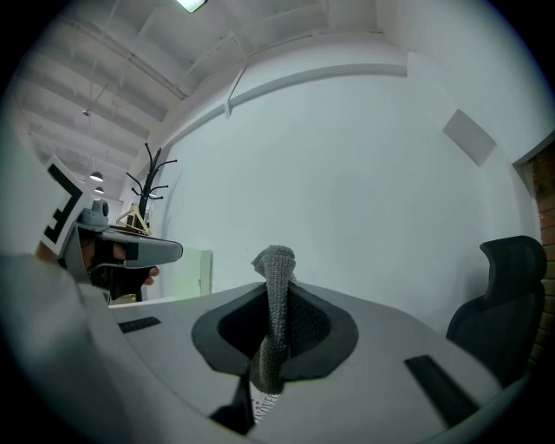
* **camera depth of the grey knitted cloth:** 9.5cm
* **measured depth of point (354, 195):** 41.3cm
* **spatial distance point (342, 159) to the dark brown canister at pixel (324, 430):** Not visible
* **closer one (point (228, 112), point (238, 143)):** Point (238, 143)
